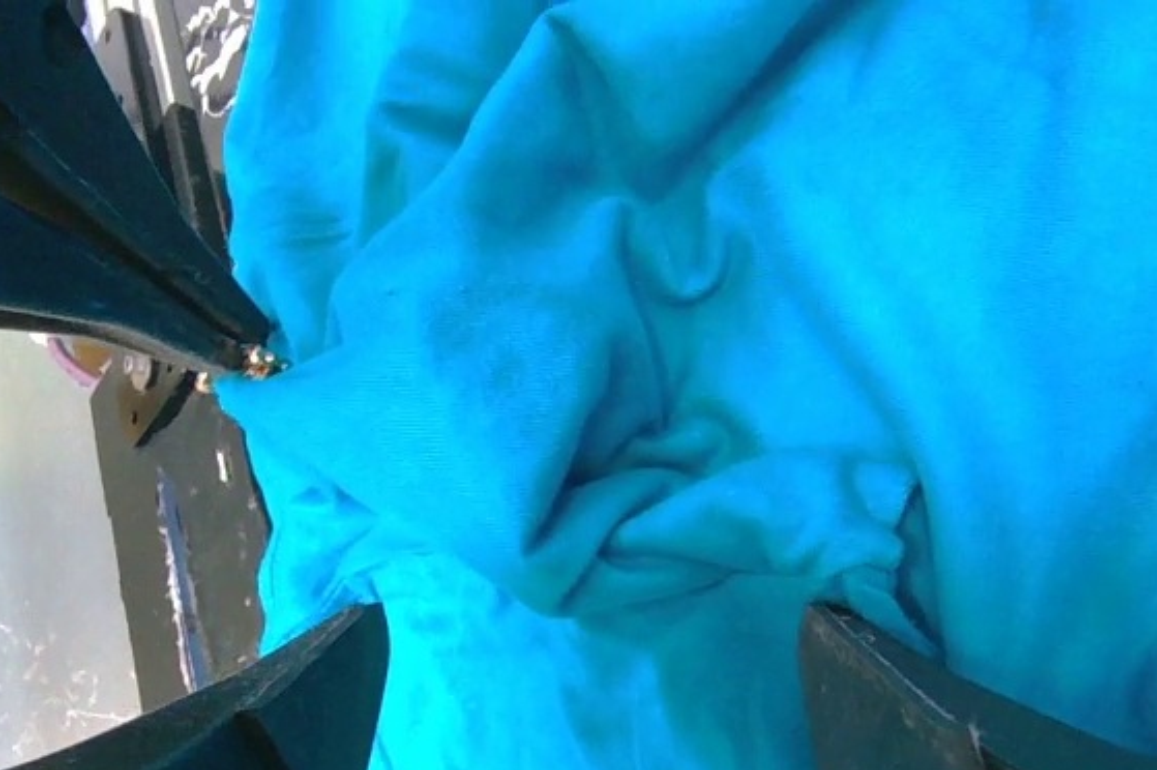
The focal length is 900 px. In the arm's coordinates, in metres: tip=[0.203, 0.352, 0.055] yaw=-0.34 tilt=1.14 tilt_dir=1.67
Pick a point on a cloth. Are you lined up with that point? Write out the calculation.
Cloth: pixel (922, 311)
Spot straight below the gripper: (617, 610)
Gap right in the image ≈ 0.054 m
Gap up in the image ≈ 0.047 m
Image right, in the arm's axes = (cos(yaw), sin(yaw)) = (cos(-0.34), sin(-0.34)) = (0.943, -0.333)
Image up, in the arm's axes = (-sin(yaw), cos(yaw)) = (0.333, 0.943)
Move = gap right × image right + gap up × image up = 0.054 × (0.943, -0.333) + 0.047 × (0.333, 0.943) = (0.067, 0.026) m
Goal = tip + move = (0.203, 0.352) + (0.067, 0.026) = (0.270, 0.378) m
Distance to move = √(0.067² + 0.026²) = 0.072 m
Lined up (within 0.02 m)? 0.072 ≥ 0.02, so no
